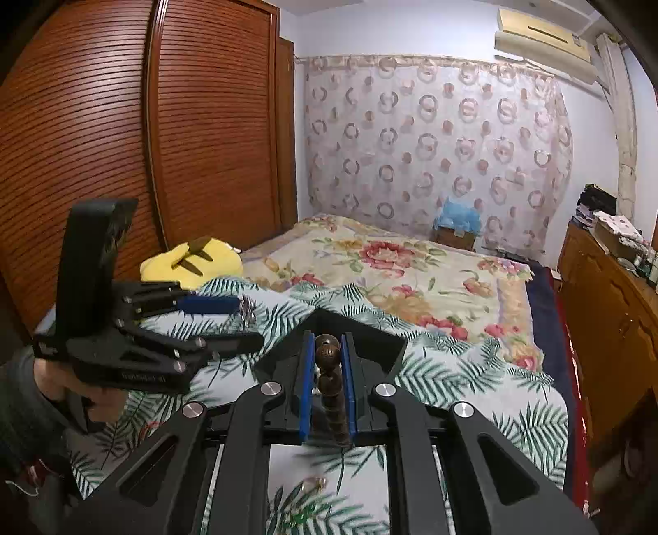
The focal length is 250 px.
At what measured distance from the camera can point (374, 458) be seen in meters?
0.207

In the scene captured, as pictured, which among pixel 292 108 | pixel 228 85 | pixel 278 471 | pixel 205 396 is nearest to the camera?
pixel 278 471

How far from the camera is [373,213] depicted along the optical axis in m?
2.162

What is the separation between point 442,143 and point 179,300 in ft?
6.682

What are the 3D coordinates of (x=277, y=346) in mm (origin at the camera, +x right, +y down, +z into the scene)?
(-57, 79, 280)

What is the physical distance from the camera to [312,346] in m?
0.108

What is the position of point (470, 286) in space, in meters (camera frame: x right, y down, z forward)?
(0.615, 0.037, 0.972)

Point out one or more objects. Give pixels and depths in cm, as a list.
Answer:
- round brown beads [328,356]: 11.5 cm
- black box [370,342]: 30.3 cm

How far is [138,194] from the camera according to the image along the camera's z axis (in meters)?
0.706

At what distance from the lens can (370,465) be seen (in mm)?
201

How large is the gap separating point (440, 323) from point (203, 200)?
1.040 meters

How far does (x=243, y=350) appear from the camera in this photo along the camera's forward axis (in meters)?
0.165

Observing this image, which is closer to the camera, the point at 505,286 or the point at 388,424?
the point at 388,424

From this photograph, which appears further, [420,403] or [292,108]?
[292,108]

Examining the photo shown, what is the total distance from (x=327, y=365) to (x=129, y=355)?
0.372ft

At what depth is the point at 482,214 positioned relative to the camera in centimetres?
169.5

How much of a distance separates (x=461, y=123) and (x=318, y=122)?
122.5 centimetres

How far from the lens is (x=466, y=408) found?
6.4 centimetres
